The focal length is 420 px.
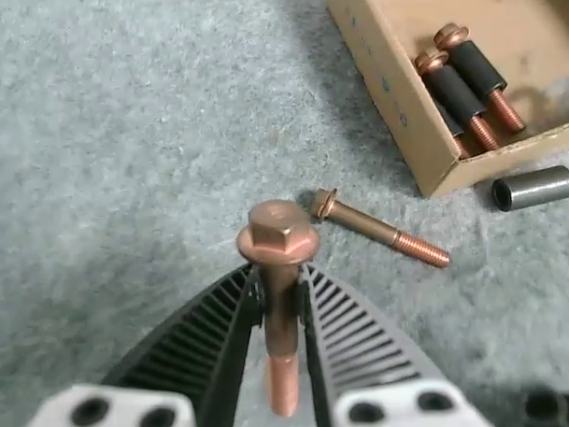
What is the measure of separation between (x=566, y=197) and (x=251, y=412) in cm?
19.9

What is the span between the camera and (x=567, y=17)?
0.902 ft

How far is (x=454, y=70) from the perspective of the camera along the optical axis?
0.825ft

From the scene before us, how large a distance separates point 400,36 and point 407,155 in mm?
92

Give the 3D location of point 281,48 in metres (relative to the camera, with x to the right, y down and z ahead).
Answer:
(-0.002, -0.110, 0.282)

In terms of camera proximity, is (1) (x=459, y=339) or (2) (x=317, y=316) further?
(1) (x=459, y=339)

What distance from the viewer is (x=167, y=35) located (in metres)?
0.290

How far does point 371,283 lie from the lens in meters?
0.222

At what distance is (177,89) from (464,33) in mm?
182

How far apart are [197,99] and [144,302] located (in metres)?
0.130

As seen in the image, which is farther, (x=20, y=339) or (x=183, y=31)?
(x=183, y=31)

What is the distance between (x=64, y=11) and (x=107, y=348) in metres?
0.240

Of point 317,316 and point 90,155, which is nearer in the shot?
point 317,316

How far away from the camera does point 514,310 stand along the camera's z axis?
0.705 feet

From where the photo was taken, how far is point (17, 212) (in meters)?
0.246

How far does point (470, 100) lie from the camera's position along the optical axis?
9.45 inches

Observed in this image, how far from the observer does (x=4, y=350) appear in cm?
21.6

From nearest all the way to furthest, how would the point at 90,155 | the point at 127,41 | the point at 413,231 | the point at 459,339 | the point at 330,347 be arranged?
the point at 330,347 < the point at 459,339 < the point at 413,231 < the point at 90,155 < the point at 127,41

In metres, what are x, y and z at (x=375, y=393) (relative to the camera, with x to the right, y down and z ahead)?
(0.017, 0.033, 0.078)

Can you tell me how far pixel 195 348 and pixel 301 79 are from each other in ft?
0.700

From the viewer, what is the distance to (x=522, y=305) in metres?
0.216

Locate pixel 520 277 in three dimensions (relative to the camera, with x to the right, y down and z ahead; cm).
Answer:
(12.2, 3.3, 22.1)

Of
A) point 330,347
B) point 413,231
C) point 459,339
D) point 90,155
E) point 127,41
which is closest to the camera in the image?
point 330,347
